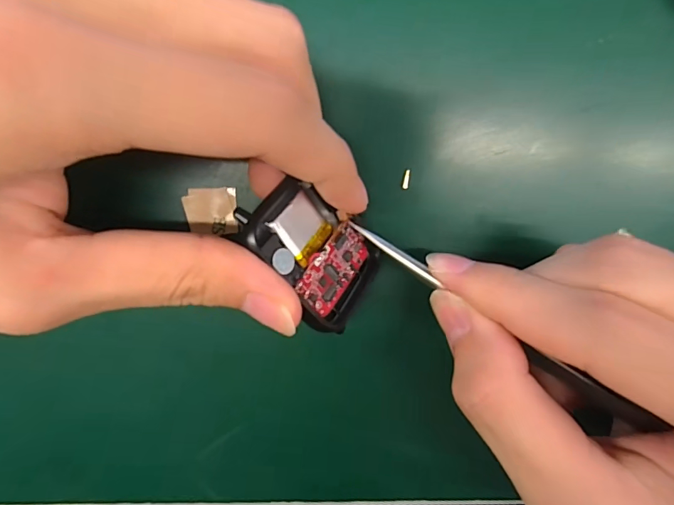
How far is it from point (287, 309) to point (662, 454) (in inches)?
3.91

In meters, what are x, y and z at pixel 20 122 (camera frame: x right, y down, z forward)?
(-0.054, -0.022, 0.076)

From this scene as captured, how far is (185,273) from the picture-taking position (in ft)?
0.360

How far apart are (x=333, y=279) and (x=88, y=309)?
0.065 meters

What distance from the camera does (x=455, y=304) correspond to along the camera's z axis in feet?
0.427

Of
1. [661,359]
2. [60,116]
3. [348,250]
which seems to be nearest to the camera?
[60,116]

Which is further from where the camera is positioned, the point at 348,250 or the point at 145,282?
the point at 348,250

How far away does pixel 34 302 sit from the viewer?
3.90 inches

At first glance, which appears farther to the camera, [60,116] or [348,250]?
[348,250]

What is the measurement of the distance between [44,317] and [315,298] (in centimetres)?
6.6

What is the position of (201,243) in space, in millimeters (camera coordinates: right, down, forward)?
(-34, -3, 112)

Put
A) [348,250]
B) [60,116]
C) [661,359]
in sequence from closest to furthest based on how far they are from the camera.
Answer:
[60,116] < [661,359] < [348,250]

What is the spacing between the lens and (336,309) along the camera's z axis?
13.8 cm

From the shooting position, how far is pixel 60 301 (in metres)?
0.101

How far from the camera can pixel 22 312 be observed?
9.9 centimetres

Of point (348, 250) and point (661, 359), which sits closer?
point (661, 359)

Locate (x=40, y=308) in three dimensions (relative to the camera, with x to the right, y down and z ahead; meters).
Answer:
(-0.065, 0.012, 0.100)

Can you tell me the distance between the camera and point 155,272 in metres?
0.108

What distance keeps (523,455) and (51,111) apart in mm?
128

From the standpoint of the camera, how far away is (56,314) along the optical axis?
0.102 metres

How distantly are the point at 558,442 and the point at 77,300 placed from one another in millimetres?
120

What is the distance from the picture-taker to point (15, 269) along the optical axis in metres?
0.097

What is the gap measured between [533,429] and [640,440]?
29mm
